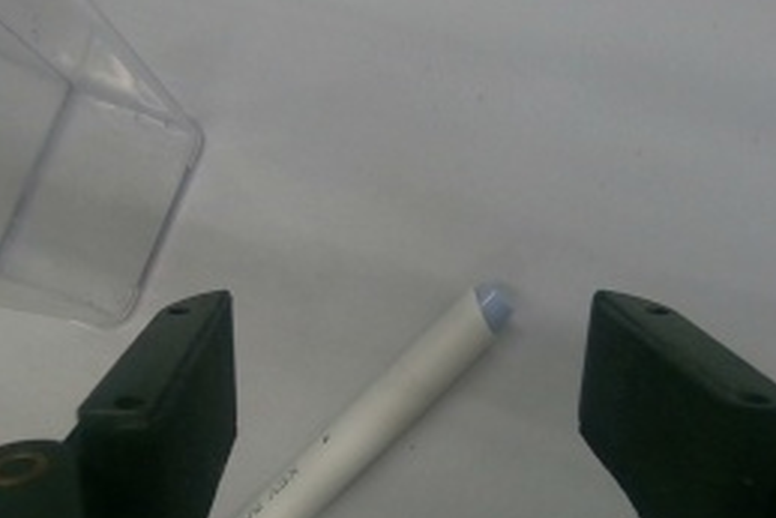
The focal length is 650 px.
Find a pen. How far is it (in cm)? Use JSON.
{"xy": [367, 432], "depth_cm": 14.9}
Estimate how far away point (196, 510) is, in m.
0.08
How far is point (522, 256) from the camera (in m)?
0.16
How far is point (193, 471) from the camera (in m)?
0.08
